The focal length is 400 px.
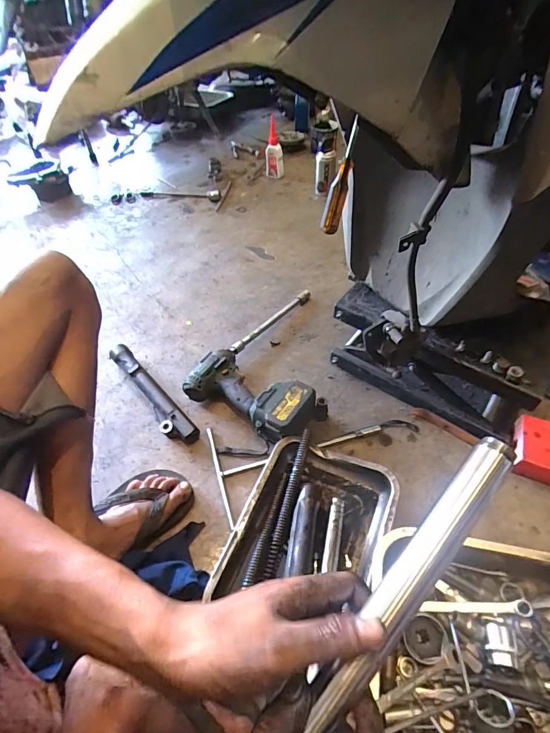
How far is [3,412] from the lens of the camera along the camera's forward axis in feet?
1.518

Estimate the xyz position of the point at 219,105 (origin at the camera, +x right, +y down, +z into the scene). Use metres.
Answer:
(-0.228, -1.073, 1.636)

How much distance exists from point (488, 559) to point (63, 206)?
1.633m

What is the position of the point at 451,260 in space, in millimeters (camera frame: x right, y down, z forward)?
(270, -163, 610)

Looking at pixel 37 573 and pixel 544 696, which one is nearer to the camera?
pixel 37 573

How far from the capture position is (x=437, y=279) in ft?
2.094

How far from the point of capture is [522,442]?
2.267 ft

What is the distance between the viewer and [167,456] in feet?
2.467

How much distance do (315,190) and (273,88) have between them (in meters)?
0.559

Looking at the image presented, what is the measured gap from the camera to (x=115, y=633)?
0.244 m

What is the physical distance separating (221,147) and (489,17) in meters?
1.230

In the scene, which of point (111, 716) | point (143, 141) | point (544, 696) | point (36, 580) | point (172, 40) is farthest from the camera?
point (143, 141)

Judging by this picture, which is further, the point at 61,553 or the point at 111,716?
the point at 111,716

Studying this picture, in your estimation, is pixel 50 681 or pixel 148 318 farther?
pixel 148 318

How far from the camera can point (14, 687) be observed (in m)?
0.460

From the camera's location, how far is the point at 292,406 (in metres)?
0.718

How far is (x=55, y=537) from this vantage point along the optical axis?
0.965ft

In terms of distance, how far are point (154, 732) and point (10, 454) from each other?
345 mm

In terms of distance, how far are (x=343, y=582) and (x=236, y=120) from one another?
187.7 cm

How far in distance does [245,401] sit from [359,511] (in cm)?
27.9

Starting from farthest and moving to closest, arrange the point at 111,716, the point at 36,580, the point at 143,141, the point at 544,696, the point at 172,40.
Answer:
1. the point at 143,141
2. the point at 544,696
3. the point at 111,716
4. the point at 172,40
5. the point at 36,580

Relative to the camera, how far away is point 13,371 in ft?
1.575

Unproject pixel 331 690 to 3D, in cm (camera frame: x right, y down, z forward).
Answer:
(3.3, 19.1, 23.5)
